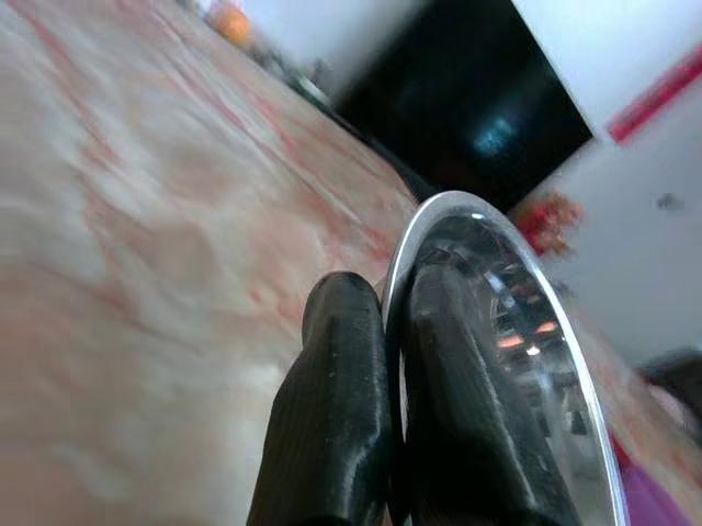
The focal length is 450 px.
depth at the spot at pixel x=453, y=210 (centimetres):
14.0
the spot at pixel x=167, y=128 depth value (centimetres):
36.6
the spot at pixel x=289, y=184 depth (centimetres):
47.0
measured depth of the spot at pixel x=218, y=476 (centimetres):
17.9
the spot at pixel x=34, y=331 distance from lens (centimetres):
16.9
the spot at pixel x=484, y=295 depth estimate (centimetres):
18.3
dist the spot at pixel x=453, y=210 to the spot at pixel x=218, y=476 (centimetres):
13.8
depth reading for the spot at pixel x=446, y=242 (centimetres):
15.5
